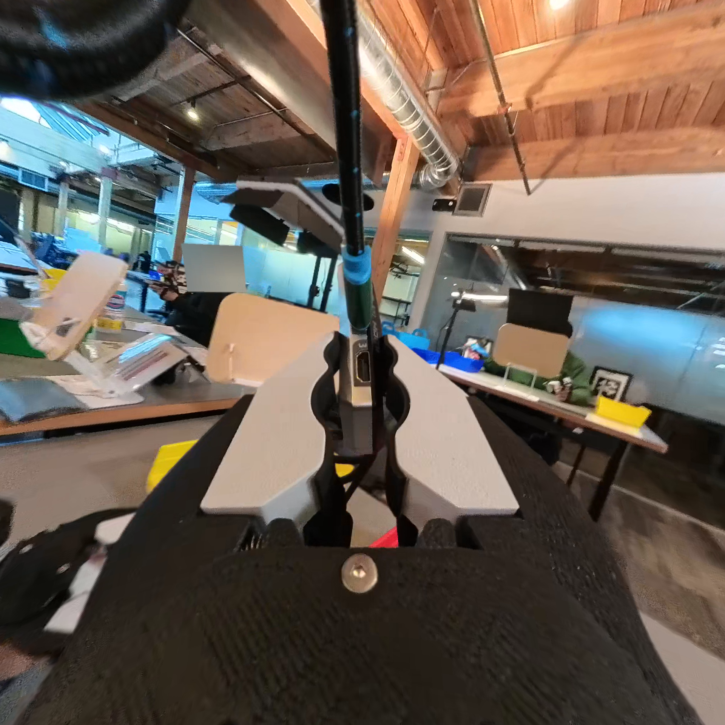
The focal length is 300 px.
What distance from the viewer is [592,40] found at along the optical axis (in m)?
2.196

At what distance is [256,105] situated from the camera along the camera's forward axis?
165.00 inches

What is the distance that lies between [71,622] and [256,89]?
16.730ft

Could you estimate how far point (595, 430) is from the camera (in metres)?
1.510

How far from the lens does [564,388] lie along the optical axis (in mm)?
1901

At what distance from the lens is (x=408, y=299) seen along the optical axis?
4.807 m

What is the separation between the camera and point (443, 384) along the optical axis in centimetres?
10.0

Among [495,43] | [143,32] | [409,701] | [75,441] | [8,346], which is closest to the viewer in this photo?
[409,701]

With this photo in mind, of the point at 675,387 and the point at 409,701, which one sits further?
the point at 675,387

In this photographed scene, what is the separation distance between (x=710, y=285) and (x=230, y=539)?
435.8 cm

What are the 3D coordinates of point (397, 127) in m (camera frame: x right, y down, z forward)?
(0.333, -2.267, 2.929)

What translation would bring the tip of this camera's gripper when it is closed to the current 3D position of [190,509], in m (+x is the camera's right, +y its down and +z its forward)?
(-0.036, 0.044, -0.089)

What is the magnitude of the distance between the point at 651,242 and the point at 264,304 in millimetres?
3939

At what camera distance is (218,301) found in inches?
84.08

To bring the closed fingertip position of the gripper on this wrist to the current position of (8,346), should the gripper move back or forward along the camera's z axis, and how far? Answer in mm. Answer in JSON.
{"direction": "forward", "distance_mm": 688}

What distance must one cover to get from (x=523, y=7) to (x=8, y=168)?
734.3cm

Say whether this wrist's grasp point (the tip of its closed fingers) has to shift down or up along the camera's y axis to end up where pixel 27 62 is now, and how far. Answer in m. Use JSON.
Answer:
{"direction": "up", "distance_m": 0.059}

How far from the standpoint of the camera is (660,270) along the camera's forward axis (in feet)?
9.949

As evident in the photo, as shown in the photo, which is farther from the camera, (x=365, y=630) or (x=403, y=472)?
(x=403, y=472)

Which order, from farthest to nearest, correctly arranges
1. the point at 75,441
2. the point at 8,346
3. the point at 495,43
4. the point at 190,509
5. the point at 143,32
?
1. the point at 495,43
2. the point at 8,346
3. the point at 75,441
4. the point at 143,32
5. the point at 190,509

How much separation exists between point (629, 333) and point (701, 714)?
3.622 metres

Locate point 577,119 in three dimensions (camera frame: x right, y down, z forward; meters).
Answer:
(2.132, -2.405, 3.010)

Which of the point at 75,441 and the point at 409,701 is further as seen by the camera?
the point at 75,441

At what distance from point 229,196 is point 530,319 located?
58.65 inches

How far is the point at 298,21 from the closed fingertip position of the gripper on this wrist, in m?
2.984

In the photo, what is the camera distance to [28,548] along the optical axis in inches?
10.85

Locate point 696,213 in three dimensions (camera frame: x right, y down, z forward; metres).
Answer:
(3.090, -1.382, 2.814)
